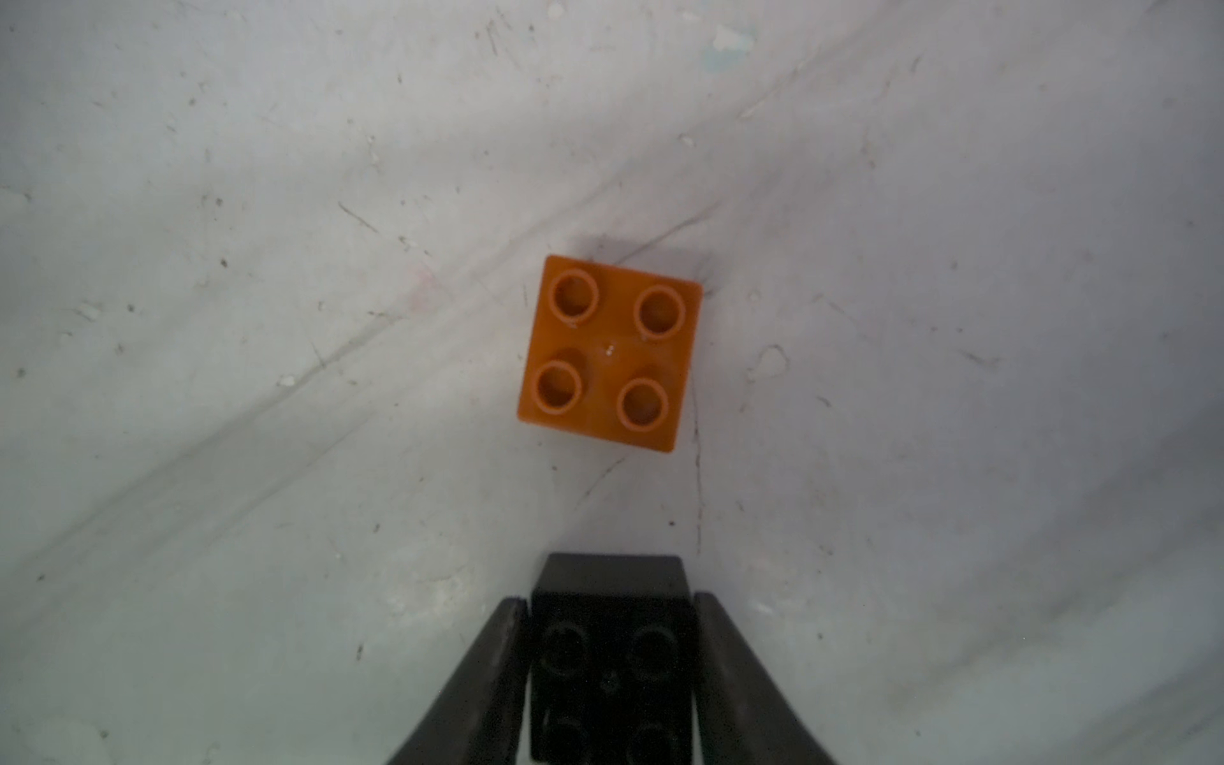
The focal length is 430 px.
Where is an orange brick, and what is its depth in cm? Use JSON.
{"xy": [609, 354], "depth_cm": 8.4}
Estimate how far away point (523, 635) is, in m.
0.087
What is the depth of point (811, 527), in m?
0.100
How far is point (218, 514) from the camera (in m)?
0.110
